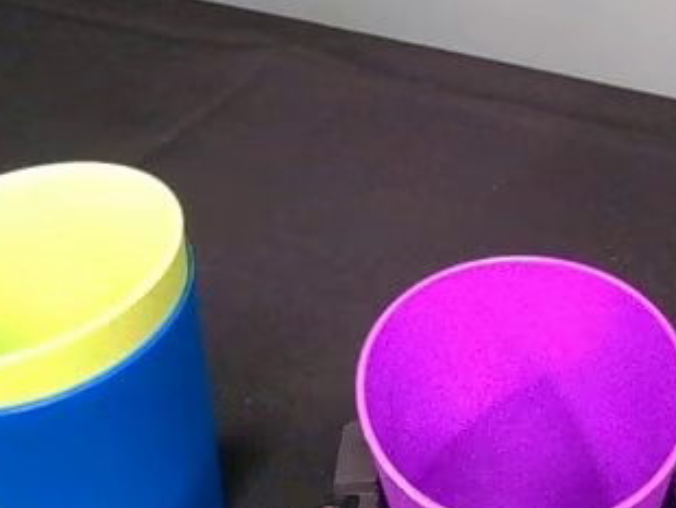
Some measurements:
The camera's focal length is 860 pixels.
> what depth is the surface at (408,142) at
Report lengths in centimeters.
36.8 cm.
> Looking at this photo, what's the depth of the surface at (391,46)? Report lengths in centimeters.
43.9 cm.
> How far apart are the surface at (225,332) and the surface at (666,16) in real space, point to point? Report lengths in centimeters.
47.1 cm.
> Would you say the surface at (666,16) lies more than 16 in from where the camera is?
Yes.
